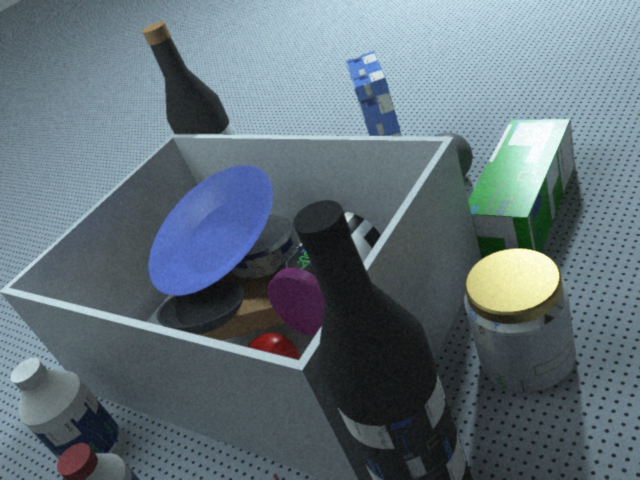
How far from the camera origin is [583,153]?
843 millimetres

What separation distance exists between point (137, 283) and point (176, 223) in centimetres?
11.5

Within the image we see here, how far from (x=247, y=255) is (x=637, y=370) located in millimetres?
399

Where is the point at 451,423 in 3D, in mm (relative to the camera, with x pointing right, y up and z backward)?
(97, -135, -484)

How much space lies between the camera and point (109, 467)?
563 millimetres

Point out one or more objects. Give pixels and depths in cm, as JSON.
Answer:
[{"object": "plate", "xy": [210, 230], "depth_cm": 75.4}, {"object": "bottle", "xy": [377, 361], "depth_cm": 41.3}]

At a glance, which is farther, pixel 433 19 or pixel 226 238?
pixel 433 19

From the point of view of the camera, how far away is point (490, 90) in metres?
1.043

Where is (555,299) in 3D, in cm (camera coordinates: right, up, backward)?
(19.4, -4.9, -54.4)

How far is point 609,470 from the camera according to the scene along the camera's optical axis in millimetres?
521

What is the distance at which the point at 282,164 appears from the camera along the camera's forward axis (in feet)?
2.604

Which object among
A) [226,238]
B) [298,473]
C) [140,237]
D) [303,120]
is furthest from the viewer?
[303,120]

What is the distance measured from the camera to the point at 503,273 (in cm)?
57.6

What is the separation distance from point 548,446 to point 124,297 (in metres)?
0.526

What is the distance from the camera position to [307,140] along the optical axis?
0.744 m

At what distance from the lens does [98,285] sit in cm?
79.3

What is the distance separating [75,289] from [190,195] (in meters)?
0.172

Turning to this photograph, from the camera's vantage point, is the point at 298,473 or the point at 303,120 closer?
the point at 298,473
